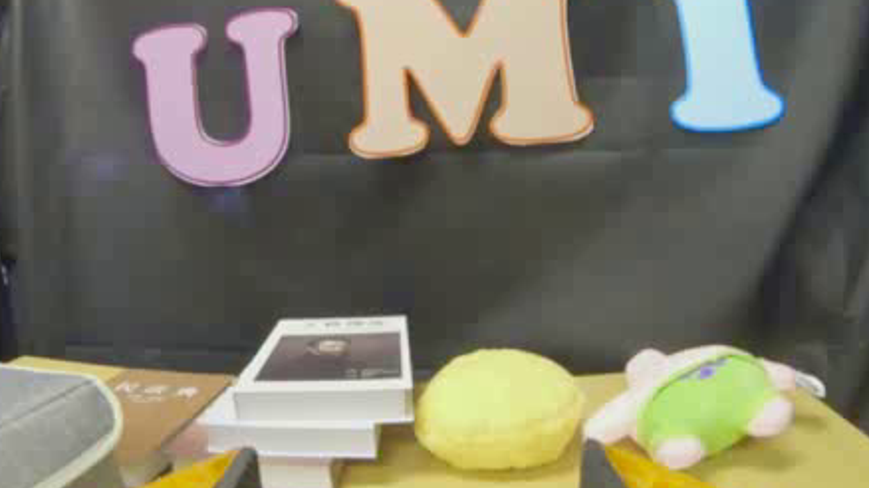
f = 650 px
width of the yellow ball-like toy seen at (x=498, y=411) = 16cm.
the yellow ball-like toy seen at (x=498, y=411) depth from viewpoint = 58cm.
